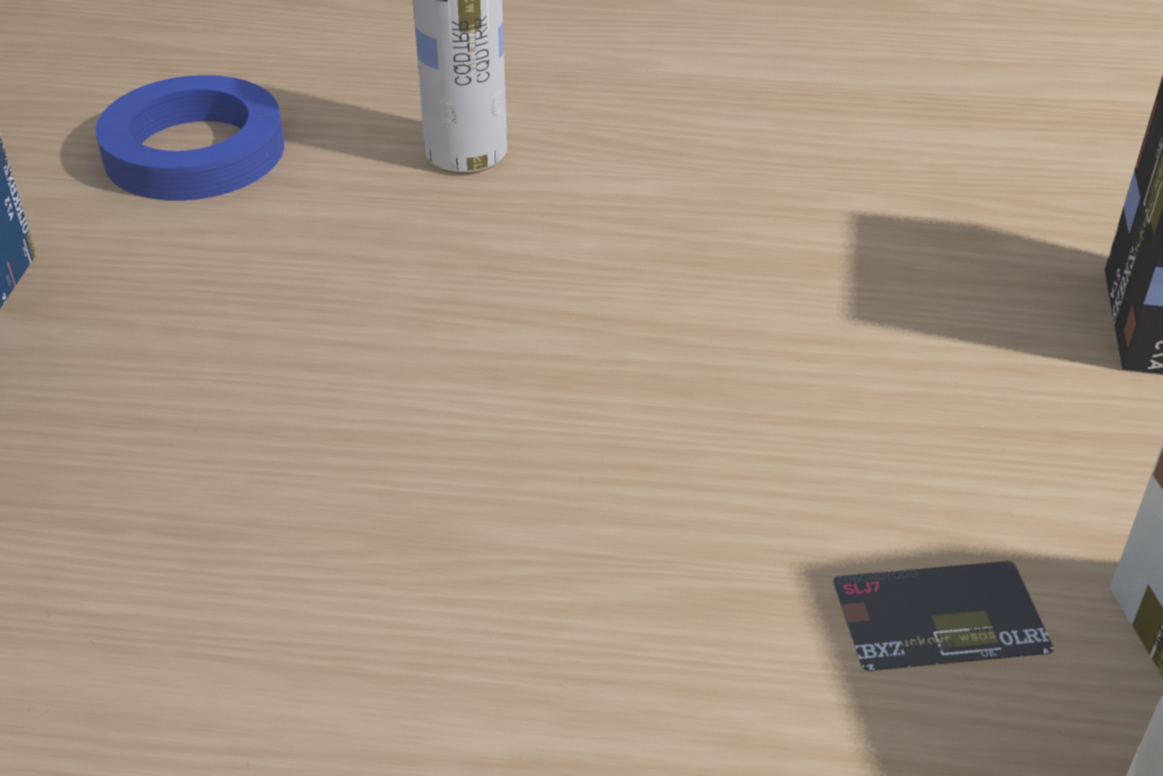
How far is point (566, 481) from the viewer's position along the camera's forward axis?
70.6 cm

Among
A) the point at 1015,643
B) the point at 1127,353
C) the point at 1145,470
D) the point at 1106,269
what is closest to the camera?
the point at 1015,643

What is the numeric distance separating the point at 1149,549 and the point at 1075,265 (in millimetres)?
271

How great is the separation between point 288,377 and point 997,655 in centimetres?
38.4

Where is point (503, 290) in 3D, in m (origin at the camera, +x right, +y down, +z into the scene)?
(-0.044, -0.056, 0.823)

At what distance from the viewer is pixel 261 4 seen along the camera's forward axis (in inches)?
43.05

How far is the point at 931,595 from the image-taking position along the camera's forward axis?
2.133ft

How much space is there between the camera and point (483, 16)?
846mm

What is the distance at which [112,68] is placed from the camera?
1017mm

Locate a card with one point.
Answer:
(940, 615)

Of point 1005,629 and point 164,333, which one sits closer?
point 1005,629

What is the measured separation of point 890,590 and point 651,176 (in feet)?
1.174

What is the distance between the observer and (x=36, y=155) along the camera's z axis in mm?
930

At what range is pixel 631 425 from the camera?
29.00 inches

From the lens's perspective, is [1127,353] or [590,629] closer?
[590,629]

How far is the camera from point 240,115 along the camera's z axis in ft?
3.110

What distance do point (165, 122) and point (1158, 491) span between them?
66.2cm

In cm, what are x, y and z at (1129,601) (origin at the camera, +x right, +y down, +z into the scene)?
(24.3, 9.5, 63.7)
